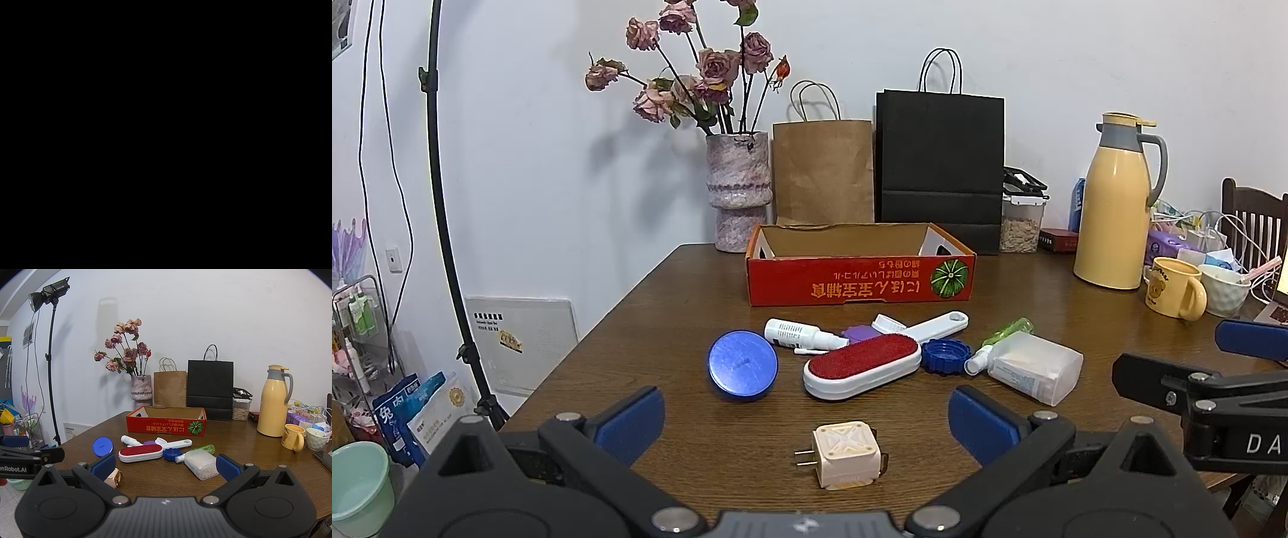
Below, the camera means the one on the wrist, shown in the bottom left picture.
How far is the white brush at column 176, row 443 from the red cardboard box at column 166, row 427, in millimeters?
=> 140
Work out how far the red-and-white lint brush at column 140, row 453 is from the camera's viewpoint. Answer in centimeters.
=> 41.7
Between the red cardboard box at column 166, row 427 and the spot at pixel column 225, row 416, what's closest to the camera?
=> red cardboard box at column 166, row 427
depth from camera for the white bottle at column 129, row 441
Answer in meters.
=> 0.503
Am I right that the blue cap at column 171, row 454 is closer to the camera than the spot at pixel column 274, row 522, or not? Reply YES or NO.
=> NO
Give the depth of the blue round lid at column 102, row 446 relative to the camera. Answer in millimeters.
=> 432
